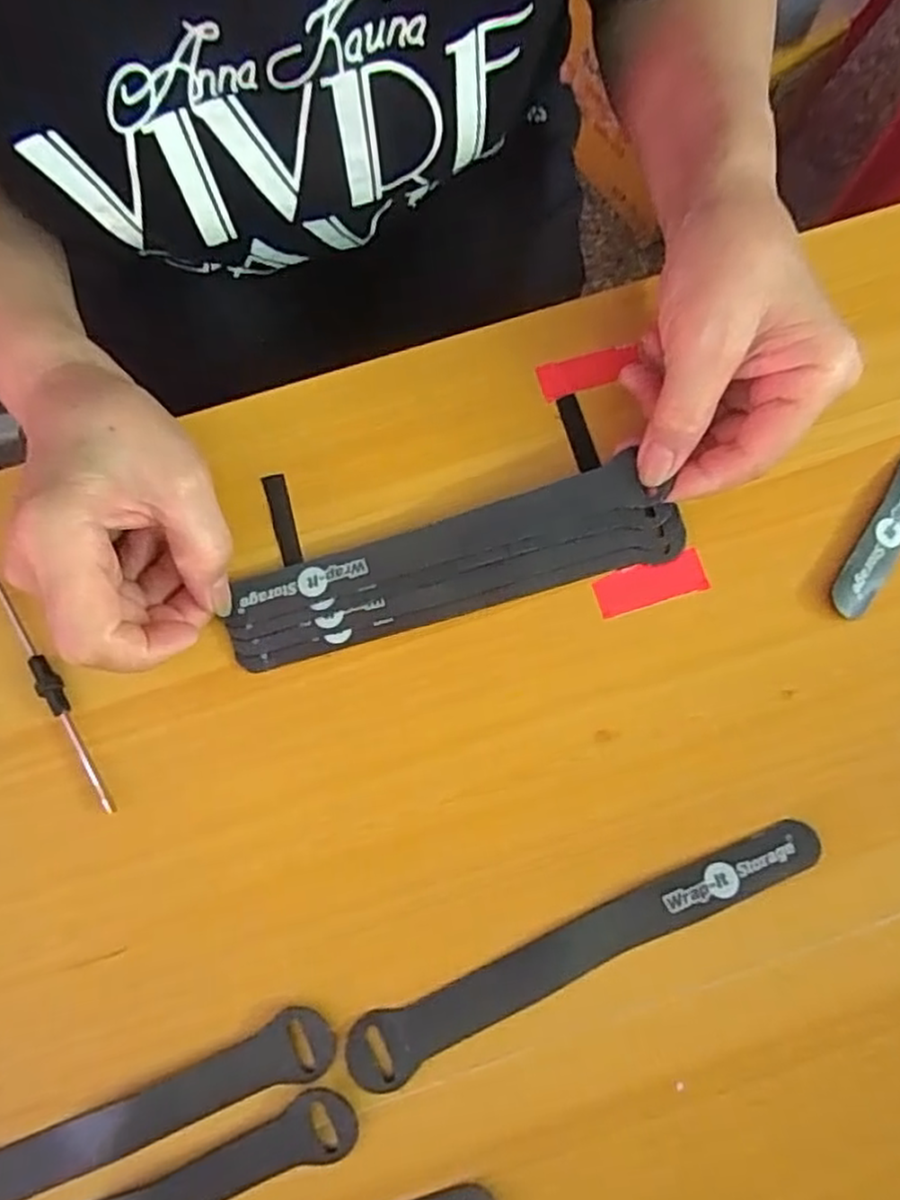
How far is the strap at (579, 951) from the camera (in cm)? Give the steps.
Edges: (347, 1070), (805, 826)
True size ≈ 20.0 cm
Size in pixels = √((805 - 347)² + (1070 - 826)²) = 519 px
Focal length ≈ 710 px
Distance from the camera = focal length · true size / size in pixels = 710 · 20.0 / 519 = 27.4 cm
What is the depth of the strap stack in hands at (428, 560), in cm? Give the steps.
Edges: (225, 627), (675, 505)
True size ≈ 20.3 cm
Size in pixels = √((675 - 225)² + (627 - 505)²) = 466 px
Distance from the camera = focal length · true size / size in pixels = 710 · 20.3 / 466 = 30.9 cm
